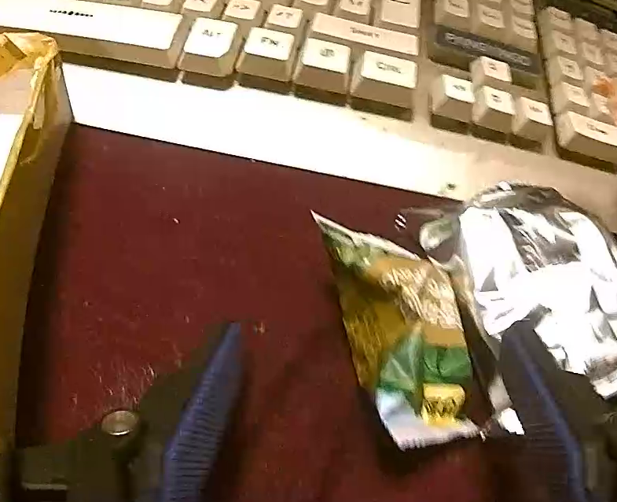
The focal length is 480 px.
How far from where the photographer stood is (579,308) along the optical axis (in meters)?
0.125

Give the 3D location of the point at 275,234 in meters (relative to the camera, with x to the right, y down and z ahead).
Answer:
(-0.011, -0.005, 0.166)

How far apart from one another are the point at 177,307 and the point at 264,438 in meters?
0.048

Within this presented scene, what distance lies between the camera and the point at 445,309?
128mm

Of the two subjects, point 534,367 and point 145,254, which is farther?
point 145,254

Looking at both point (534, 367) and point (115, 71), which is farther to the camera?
point (115, 71)

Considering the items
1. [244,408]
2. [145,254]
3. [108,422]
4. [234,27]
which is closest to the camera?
[108,422]

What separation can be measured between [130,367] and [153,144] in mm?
86

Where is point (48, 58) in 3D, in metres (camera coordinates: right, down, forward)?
(-0.092, -0.062, 0.140)

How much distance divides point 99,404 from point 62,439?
0.016 m

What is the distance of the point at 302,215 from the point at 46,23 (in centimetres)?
13.9

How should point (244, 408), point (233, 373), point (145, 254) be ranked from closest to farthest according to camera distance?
point (233, 373)
point (244, 408)
point (145, 254)

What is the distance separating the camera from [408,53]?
0.610ft

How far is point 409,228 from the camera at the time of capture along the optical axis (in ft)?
0.574

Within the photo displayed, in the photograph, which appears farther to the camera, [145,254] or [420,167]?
[420,167]

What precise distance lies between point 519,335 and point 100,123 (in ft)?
0.547

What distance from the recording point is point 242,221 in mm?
167

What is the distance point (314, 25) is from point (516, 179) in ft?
0.358

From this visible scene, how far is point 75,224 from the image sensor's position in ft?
0.509

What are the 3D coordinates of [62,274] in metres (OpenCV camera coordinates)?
(-0.082, 0.009, 0.146)

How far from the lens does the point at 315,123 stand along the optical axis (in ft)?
0.617

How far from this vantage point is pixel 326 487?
4.90 inches

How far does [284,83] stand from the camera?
0.192m
